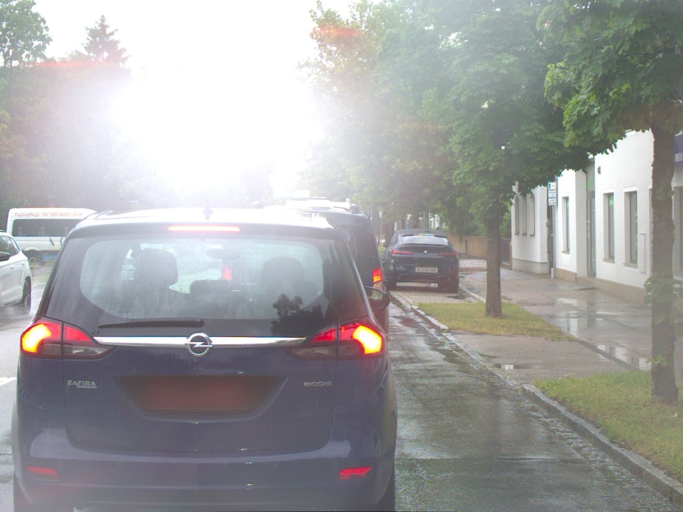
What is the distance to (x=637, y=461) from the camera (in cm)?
952

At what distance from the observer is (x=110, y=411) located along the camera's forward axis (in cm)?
626

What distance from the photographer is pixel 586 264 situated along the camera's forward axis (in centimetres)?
4101

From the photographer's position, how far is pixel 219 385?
6.27 meters

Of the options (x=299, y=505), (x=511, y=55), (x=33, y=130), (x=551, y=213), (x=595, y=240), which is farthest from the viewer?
(x=33, y=130)

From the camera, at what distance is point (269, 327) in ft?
20.5

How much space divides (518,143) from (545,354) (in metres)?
8.02

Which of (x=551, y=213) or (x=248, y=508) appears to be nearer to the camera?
(x=248, y=508)

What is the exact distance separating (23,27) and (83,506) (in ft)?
161

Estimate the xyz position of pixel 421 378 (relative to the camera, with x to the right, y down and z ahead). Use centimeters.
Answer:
(34, 53, 633)

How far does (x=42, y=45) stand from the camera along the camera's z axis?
53246mm

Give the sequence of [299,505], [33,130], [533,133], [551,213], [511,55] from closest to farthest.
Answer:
[299,505] → [511,55] → [533,133] → [551,213] → [33,130]

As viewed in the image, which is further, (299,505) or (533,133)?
(533,133)

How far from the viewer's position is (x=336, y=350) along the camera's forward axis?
639cm

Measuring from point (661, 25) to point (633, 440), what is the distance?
2909 mm

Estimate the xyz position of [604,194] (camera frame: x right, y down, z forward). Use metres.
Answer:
(7.20, -1.67, 40.07)

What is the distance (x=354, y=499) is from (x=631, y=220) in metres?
28.0

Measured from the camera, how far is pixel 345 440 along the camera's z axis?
629 centimetres

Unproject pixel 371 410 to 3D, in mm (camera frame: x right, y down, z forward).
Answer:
(129, 665, 6350)

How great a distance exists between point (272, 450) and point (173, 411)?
17.9 inches

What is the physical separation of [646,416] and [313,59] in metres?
44.5

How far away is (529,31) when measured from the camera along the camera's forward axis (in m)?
23.0

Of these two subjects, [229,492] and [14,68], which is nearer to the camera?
[229,492]
